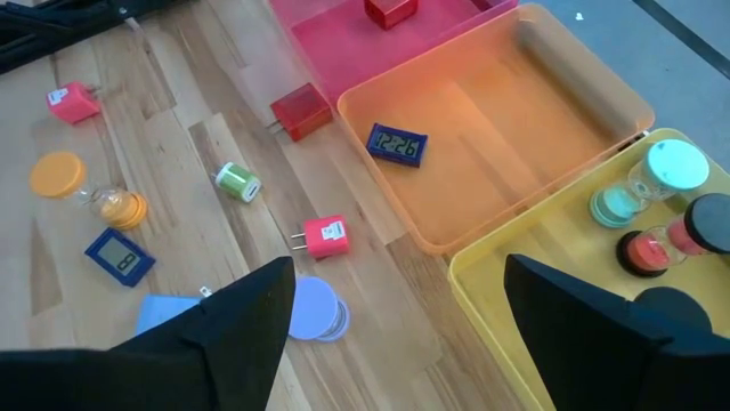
Query: Is the part of the orange tray at (502, 150) lost if only the left half of the frame is kept?
Result: yes
Query: Scanning the photo from its left edge to its right, does the centre come before or after the yellow tray at (488, 283)?
Result: before
Query: Suppose a robot must pull the yellow tray at (488, 283), not push it, so it lines up with the image centre. Which side of the yellow tray at (488, 283) should the gripper hold, left or right?
Result: left
